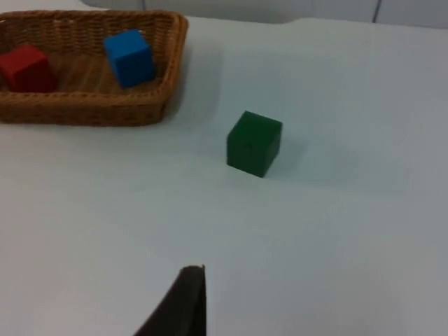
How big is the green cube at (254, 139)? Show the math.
Physical size ≈ 6.6 cm
Edges: (244, 170), (262, 116)
Size in pixels = √((262 − 244)² + (170 − 116)²) = 57 px
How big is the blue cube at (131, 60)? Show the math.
Physical size ≈ 6.8 cm
Edges: (122, 33), (139, 83)
Size in pixels = √((139 − 122)² + (83 − 33)²) = 53 px
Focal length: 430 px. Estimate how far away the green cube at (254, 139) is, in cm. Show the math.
Depth = focal length × physical size ÷ size in pixels = 430 × 6.6 ÷ 57 = 49.8 cm
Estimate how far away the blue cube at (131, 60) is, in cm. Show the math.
Depth = focal length × physical size ÷ size in pixels = 430 × 6.8 ÷ 53 = 55.2 cm
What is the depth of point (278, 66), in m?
0.63
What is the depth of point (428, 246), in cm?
43.1
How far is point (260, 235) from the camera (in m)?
0.45
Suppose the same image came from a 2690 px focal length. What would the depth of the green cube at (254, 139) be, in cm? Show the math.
Depth = focal length × physical size ÷ size in pixels = 2690 × 6.6 ÷ 57 = 311.5 cm
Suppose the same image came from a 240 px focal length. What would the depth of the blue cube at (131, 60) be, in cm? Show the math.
Depth = focal length × physical size ÷ size in pixels = 240 × 6.8 ÷ 53 = 30.8 cm
